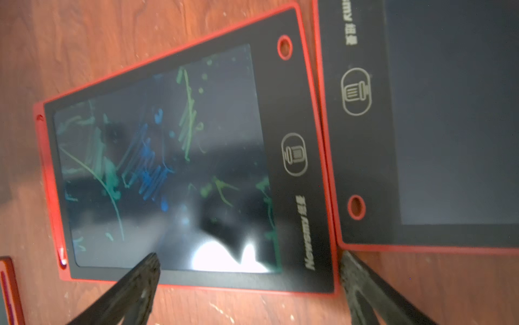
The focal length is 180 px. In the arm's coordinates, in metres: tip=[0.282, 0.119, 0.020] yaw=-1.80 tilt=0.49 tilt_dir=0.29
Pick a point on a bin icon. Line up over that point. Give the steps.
Bin icon: at (293, 153)
Going straight down, the gripper lands at: (258, 255)
Error right in the picture ≈ 0.019 m
Error up in the picture ≈ 0.055 m
Picture right, in the arm's axes = (cos(yaw), sin(yaw)) = (cos(-1.80), sin(-1.80)) = (-0.227, -0.974)
Picture up, in the arm's axes = (-sin(yaw), cos(yaw)) = (0.974, -0.227)
Move = error right * picture right + error up * picture up = 0.019 * (-0.227, -0.974) + 0.055 * (0.974, -0.227) = (0.049, -0.031) m
Target = tip + move = (0.282, 0.119) + (0.049, -0.031) = (0.331, 0.088) m
Distance to move = sqrt(0.049^2 + (-0.031)^2) = 0.058 m
Lined up to begin with (within 0.02 m)? 0.058 >= 0.02, so no
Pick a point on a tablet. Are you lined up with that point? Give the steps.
Tablet: at (297, 84)
Going straight down, the gripper lands at: (258, 255)
Error right in the picture ≈ 0.021 m
Error up in the picture ≈ 0.087 m
Picture right, in the arm's axes = (cos(yaw), sin(yaw)) = (cos(-1.80), sin(-1.80)) = (-0.227, -0.974)
Picture up, in the arm's axes = (-sin(yaw), cos(yaw)) = (0.974, -0.227)
Move = error right * picture right + error up * picture up = 0.021 * (-0.227, -0.974) + 0.087 * (0.974, -0.227) = (0.080, -0.040) m
Target = tip + move = (0.282, 0.119) + (0.080, -0.040) = (0.362, 0.079) m
Distance to move = sqrt(0.080^2 + (-0.040)^2) = 0.089 m
Lined up (within 0.02 m)? 0.089 >= 0.02, so no
